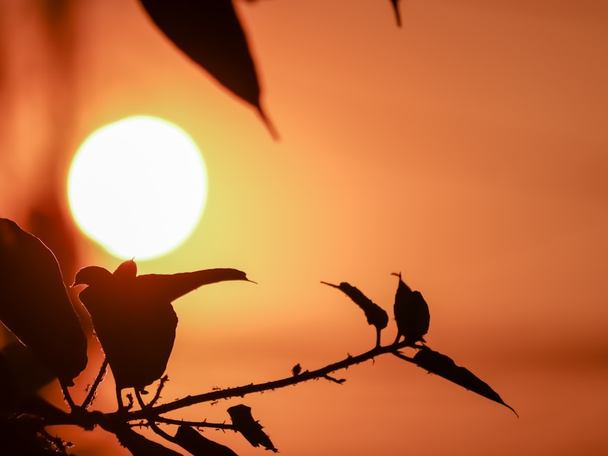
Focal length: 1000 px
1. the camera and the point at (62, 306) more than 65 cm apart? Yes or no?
no
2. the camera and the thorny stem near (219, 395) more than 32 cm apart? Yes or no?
yes
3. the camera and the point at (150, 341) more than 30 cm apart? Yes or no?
yes
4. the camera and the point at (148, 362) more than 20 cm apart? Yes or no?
yes
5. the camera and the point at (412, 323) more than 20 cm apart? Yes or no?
yes
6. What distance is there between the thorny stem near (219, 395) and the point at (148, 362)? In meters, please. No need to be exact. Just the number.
0.04
